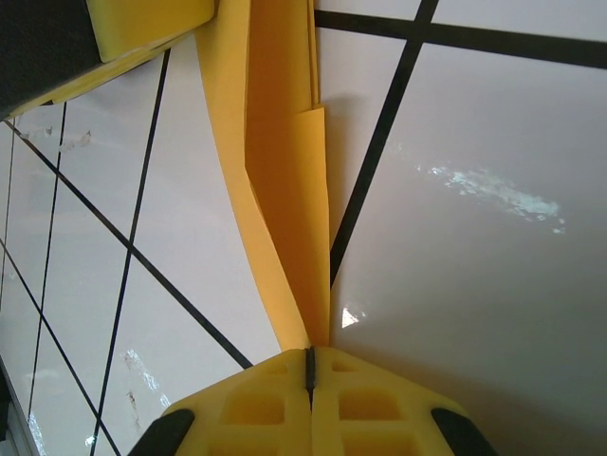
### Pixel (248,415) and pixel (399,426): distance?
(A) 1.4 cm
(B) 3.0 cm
B

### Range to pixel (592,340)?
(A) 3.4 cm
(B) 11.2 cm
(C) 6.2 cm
C

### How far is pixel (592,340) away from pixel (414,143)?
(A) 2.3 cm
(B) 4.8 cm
B

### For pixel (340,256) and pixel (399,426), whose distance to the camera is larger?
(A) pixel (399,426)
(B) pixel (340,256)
B

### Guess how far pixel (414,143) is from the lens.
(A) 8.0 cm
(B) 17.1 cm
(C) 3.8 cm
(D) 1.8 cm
A

